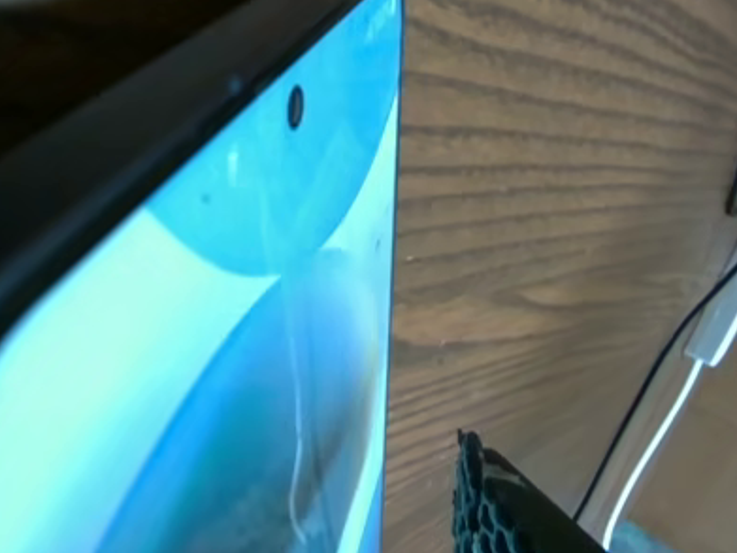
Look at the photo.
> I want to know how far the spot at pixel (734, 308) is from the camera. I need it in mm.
approx. 531 millimetres
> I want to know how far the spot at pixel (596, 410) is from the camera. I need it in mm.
approx. 348 millimetres
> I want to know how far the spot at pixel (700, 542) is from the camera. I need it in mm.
approx. 936 millimetres
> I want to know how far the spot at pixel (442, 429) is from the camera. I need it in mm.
approx. 175 millimetres
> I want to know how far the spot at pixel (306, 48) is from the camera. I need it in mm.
approx. 61 millimetres
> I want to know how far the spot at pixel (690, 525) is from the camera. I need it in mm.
approx. 941 millimetres
